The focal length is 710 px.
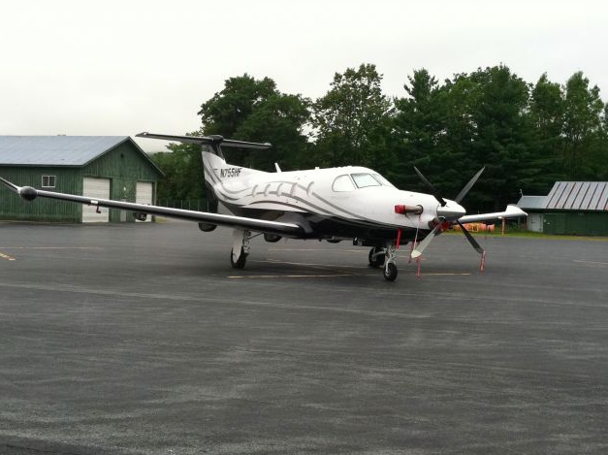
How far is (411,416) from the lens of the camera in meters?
6.30

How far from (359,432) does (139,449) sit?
1.77 meters

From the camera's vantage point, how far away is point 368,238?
1903cm

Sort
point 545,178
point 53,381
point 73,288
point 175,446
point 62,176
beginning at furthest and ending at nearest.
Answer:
point 545,178 > point 62,176 > point 73,288 > point 53,381 > point 175,446

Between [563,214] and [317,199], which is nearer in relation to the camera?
[317,199]

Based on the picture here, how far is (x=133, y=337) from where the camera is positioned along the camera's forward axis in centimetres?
1003

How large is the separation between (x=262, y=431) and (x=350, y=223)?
1337cm

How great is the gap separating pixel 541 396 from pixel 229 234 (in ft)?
135

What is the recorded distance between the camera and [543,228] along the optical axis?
207 feet

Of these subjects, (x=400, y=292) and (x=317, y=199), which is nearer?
(x=400, y=292)

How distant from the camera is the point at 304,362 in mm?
8561

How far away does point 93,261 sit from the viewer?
22992mm

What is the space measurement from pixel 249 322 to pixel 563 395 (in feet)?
18.5

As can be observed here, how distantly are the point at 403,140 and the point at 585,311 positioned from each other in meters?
62.0

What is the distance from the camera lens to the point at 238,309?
13.0 m

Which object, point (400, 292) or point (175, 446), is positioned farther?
point (400, 292)

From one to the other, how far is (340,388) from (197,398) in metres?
1.48

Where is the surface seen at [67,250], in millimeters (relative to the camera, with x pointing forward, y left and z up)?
(27484, 9178, -903)

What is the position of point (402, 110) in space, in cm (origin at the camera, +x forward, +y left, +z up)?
(7479, -1046, 1240)

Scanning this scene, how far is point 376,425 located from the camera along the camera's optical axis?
6.02 metres

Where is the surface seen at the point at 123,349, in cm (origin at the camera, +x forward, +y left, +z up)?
(910, 232, -157)

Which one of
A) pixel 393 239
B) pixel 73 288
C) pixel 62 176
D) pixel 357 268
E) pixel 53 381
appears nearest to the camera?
pixel 53 381

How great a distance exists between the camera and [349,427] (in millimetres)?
5951
